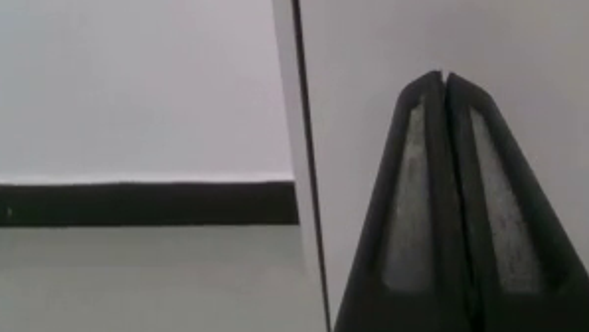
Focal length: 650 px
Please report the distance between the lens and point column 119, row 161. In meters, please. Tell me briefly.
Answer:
The depth of point column 119, row 161 is 0.833 meters.
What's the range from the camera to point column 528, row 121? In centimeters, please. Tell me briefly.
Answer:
The camera sees point column 528, row 121 at a depth of 35.4 centimeters.
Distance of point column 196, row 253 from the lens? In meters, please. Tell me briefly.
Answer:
From the viewpoint of this photo, point column 196, row 253 is 0.861 meters away.
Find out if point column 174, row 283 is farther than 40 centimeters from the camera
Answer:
Yep.
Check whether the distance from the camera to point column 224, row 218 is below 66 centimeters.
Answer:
Nope.
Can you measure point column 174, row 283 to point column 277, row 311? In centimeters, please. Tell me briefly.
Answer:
The 3D distance between point column 174, row 283 and point column 277, row 311 comes to 13.6 centimeters.
